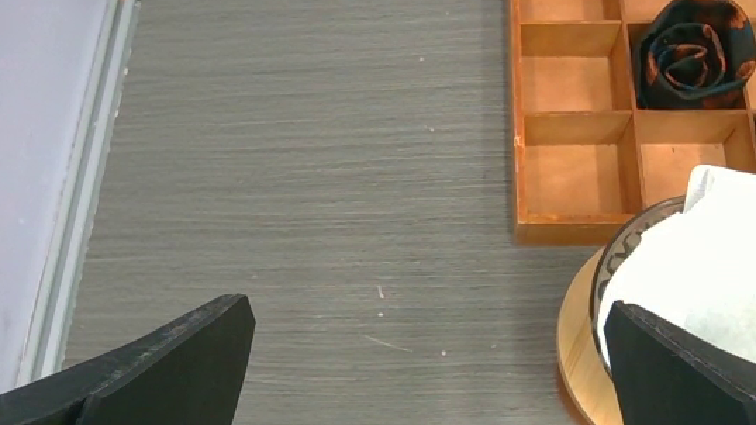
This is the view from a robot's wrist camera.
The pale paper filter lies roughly 14.9 centimeters from the fingertips.
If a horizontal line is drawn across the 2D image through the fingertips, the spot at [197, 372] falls below it.
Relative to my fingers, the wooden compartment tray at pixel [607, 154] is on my right.
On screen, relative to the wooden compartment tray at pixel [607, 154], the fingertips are lower.
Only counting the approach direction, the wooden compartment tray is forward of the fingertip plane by 28.5 centimeters.
